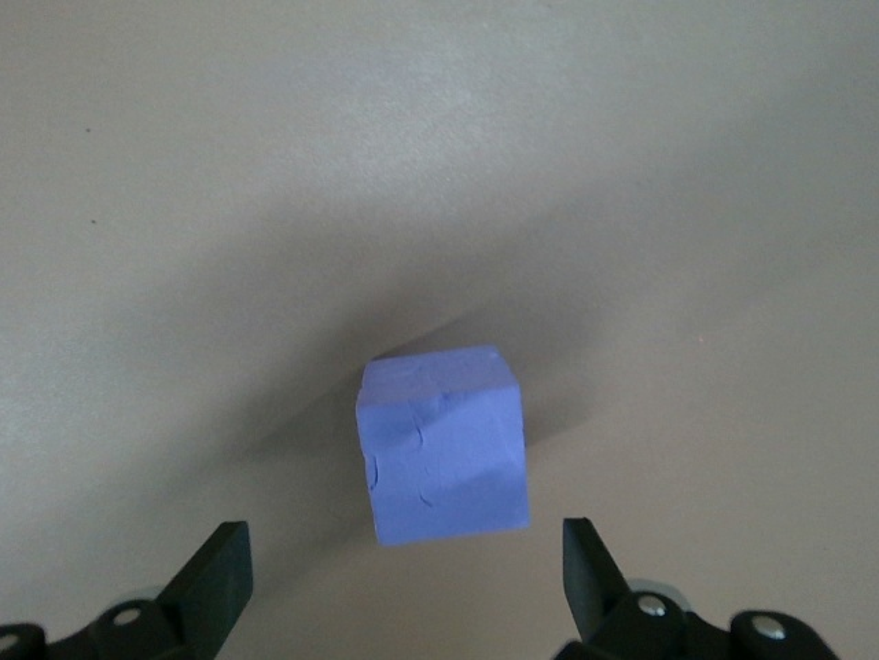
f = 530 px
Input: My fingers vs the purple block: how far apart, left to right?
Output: Maybe 0.9 cm right.
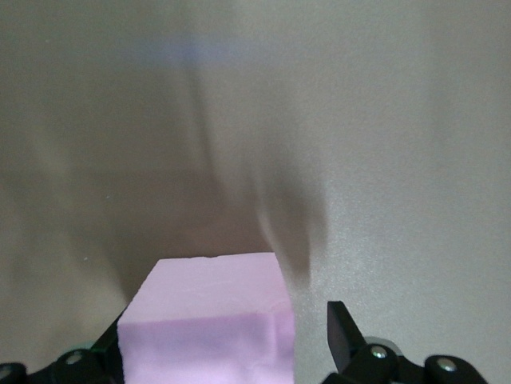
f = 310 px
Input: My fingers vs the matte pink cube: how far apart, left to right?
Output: Maybe 0.8 cm left.
